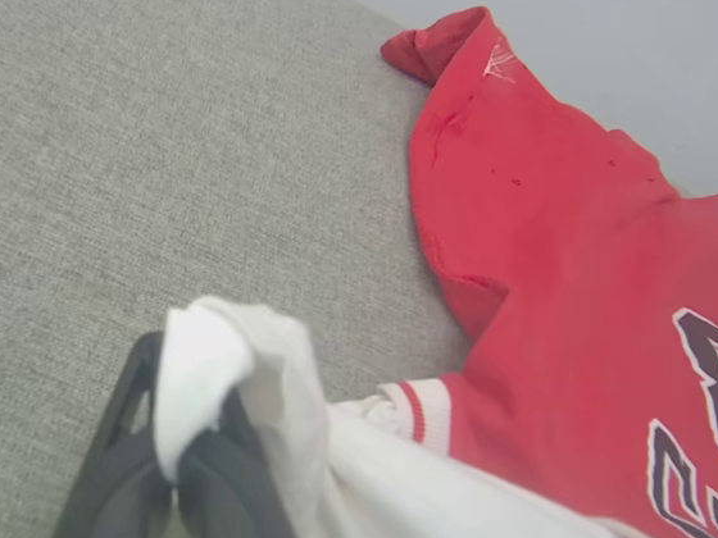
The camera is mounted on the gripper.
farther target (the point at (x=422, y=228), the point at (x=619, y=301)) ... The point at (x=619, y=301).
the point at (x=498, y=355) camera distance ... 20.6 centimetres.
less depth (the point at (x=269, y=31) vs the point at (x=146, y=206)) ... The point at (x=146, y=206).
